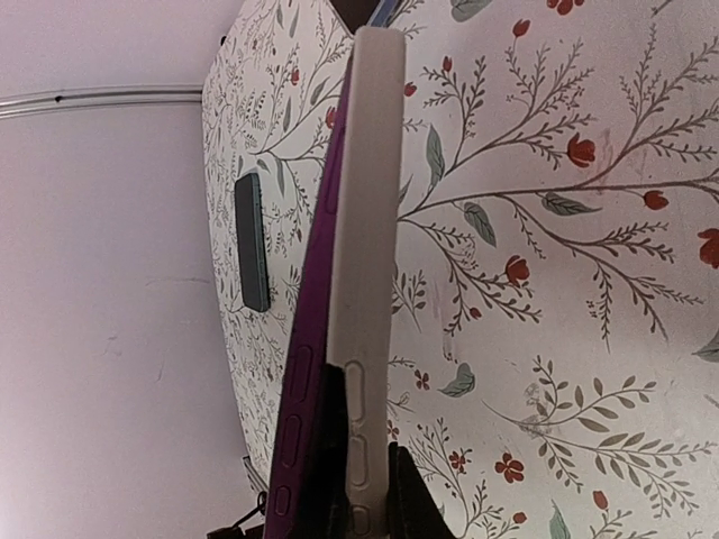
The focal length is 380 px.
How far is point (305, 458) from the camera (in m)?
0.07
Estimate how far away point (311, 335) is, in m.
0.07
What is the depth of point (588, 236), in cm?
11.6
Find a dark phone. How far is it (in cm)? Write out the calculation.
Position in the image: (248, 204)
Endpoints: (245, 176), (256, 310)
Size in pixels = √((256 − 245)² + (310 − 176)²) = 134 px
Actual size ≈ 14.5 cm
Distance from the camera = focal length × actual size ÷ size in pixels = 380 × 14.5 ÷ 134 = 41.1 cm
